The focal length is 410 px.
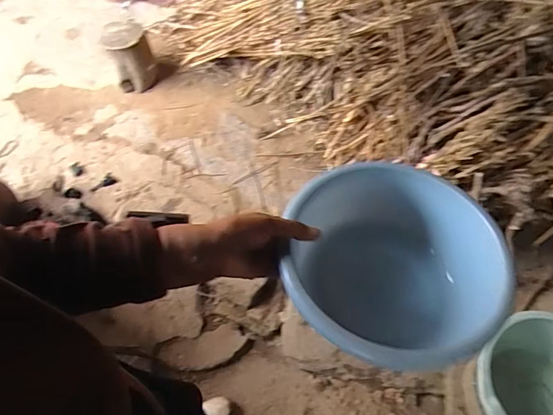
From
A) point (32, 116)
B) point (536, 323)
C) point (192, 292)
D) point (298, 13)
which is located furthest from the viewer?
point (32, 116)

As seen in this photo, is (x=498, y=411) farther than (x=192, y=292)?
No

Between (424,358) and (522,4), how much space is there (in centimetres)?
107.2

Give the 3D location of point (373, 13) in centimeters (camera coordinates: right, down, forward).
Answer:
(32.2, -64.6, 137.4)

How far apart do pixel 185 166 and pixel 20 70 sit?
0.971m

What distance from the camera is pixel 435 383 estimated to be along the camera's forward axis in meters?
1.184

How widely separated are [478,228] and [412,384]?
2.898ft

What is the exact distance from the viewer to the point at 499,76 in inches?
41.05

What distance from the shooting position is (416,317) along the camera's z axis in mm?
531

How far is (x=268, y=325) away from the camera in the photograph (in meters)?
1.280

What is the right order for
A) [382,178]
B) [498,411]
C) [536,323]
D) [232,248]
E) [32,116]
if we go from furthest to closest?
1. [32,116]
2. [536,323]
3. [498,411]
4. [382,178]
5. [232,248]

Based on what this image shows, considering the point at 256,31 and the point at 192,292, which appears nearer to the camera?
the point at 192,292

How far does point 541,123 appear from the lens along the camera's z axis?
1.045 m

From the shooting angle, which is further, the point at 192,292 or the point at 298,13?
the point at 298,13

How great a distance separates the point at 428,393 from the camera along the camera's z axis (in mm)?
1208

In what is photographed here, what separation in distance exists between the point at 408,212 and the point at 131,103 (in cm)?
146.5

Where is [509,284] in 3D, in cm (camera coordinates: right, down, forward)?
(25.7, 8.5, 45.6)

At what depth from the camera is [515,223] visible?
44.73 inches

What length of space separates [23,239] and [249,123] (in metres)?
1.298

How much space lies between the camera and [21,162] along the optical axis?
1.573 metres

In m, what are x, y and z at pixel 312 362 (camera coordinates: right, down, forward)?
(0.108, 0.462, 1.231)

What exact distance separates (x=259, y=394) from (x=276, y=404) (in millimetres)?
60

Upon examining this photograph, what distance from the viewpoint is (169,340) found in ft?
4.247
